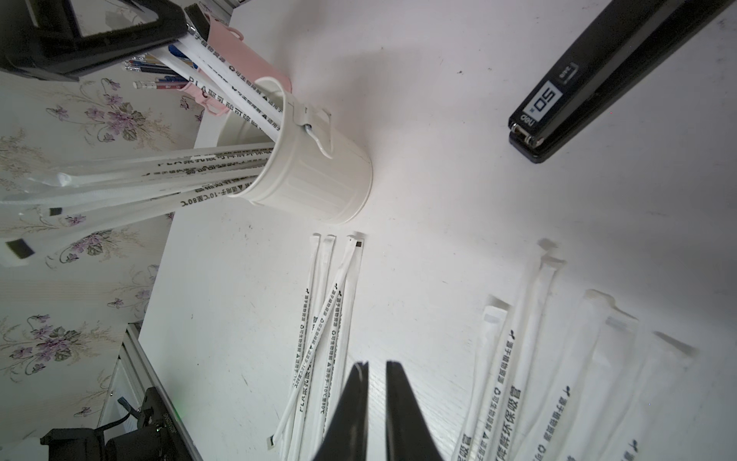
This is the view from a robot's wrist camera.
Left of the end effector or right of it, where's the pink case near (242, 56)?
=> left
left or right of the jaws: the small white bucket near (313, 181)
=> left
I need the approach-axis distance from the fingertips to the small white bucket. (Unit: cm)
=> 14.5
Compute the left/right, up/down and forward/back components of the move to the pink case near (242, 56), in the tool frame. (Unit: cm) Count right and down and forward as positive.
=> [-16.7, -12.4, 31.9]
